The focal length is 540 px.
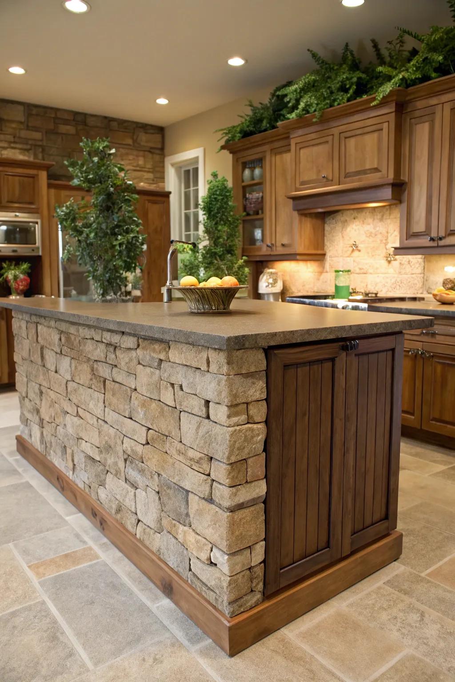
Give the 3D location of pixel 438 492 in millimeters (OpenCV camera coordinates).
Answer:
(1125, 808, 2896)

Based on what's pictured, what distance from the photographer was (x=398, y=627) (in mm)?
1774

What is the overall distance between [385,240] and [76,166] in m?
2.50

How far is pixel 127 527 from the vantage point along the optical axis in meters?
2.23

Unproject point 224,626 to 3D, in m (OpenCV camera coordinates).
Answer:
(-0.01, 0.86, 1.63)

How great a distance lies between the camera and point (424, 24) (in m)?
4.00

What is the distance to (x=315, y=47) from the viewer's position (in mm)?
4383

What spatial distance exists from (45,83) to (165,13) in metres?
1.96

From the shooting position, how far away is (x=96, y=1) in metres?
3.64

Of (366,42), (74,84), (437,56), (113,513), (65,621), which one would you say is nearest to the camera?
(65,621)

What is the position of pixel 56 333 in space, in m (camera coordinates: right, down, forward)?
(-0.88, -0.04, 2.79)

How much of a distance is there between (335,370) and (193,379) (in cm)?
50

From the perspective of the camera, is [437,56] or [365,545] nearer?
[365,545]

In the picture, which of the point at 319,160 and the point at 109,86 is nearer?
the point at 319,160

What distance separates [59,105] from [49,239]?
5.29ft

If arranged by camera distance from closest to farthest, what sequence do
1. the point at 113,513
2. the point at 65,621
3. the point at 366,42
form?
the point at 65,621
the point at 113,513
the point at 366,42

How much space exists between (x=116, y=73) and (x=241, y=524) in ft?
15.2

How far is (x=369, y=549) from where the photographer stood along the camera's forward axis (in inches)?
81.6

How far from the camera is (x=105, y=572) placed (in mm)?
2113

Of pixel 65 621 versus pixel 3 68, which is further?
pixel 3 68

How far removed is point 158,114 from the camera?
20.7ft

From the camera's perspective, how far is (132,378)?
2082 mm

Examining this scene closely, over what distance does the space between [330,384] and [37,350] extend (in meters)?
1.91
